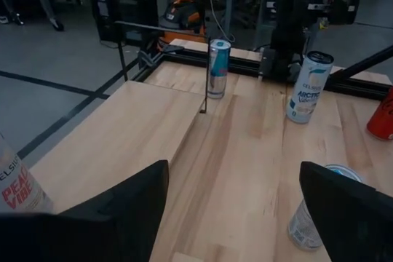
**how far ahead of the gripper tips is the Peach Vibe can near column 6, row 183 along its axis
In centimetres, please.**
11.0 centimetres

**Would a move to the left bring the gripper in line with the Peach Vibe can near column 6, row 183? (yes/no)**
Yes

